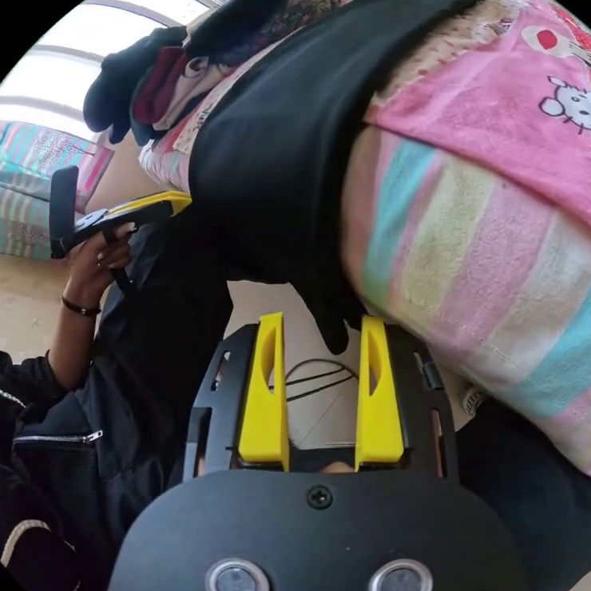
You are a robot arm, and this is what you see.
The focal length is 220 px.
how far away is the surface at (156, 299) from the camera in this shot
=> Approx. 31.3 centimetres.
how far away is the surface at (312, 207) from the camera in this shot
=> Approx. 12.4 centimetres.
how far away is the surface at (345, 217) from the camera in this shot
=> Approx. 11.7 centimetres.
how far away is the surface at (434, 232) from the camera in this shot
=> Approx. 8.1 centimetres.
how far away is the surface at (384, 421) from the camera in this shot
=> Approx. 6.0 centimetres.
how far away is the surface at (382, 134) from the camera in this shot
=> Approx. 9.3 centimetres.
